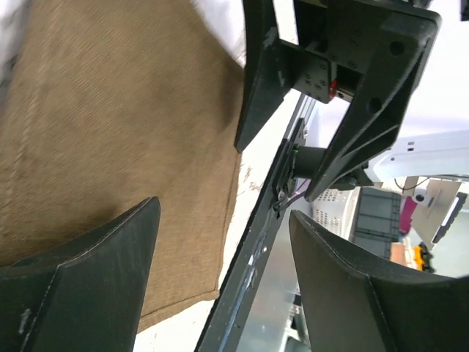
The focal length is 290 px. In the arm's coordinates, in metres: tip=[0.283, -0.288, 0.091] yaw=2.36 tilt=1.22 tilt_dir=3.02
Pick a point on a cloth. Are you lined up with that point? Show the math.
Cloth: at (122, 109)
Going straight down, the gripper lands at: (125, 198)
Error right in the picture ≈ 0.002 m
Error up in the picture ≈ 0.054 m
Picture right, in the arm's axes = (cos(yaw), sin(yaw)) = (cos(2.36), sin(2.36)) = (-0.710, 0.704)
Picture up, in the arm's axes = (-sin(yaw), cos(yaw)) = (-0.704, -0.710)
Move = error right × picture right + error up × picture up = 0.002 × (-0.710, 0.704) + 0.054 × (-0.704, -0.710) = (-0.039, -0.037) m
Goal = tip + move = (0.283, -0.288) + (-0.039, -0.037) = (0.244, -0.325) m
Distance to move = √((-0.039)² + (-0.037)²) = 0.054 m
Lined up (within 0.02 m)? 0.054 ≥ 0.02, so no
